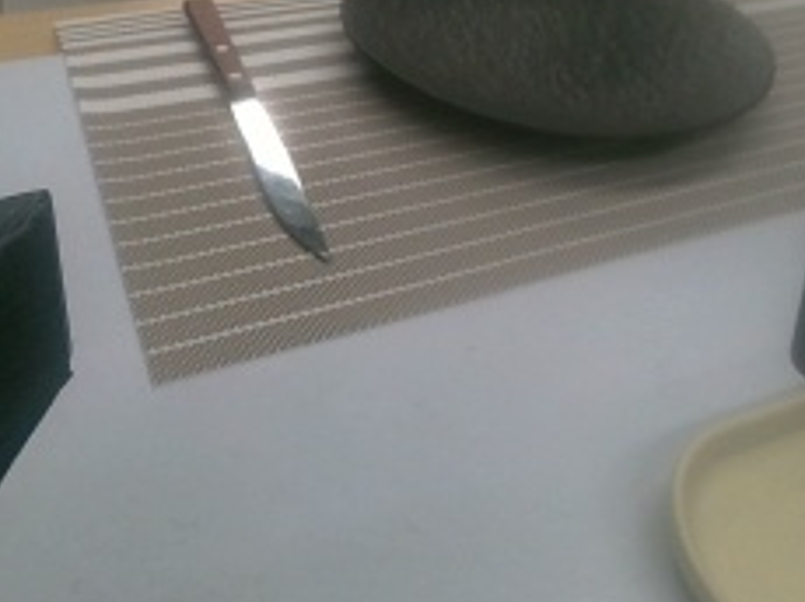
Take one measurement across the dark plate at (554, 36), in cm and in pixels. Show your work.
True size ≈ 20.2 cm
Edges: (343, 12), (770, 65)
Size in pixels = √((770 - 343)² + (65 - 12)²) = 430 px
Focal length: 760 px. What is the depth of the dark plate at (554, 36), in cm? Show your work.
Distance = focal length · true size / size in pixels = 760 · 20.2 / 430 = 35.7 cm
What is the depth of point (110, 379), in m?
0.225
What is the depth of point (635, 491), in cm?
20.4
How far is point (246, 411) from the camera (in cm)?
21.9
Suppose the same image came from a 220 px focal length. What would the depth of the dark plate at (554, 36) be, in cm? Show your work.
Distance = focal length · true size / size in pixels = 220 · 20.2 / 430 = 10.3 cm
